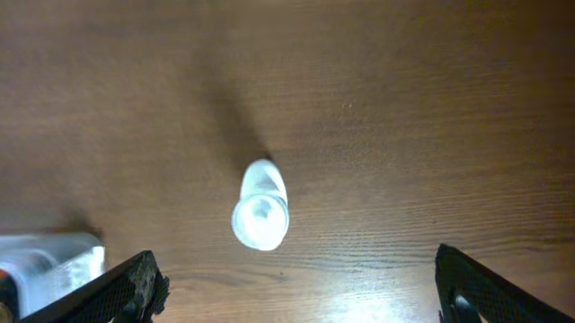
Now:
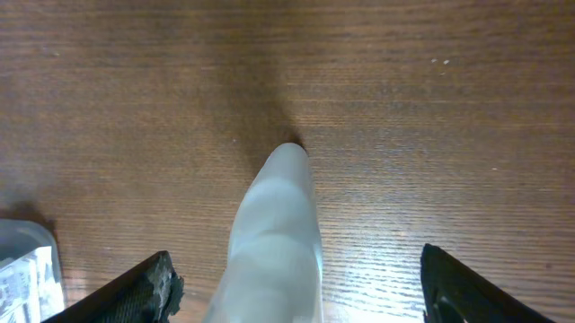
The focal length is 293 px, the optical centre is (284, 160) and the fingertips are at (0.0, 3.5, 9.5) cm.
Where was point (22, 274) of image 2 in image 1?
[78, 264]
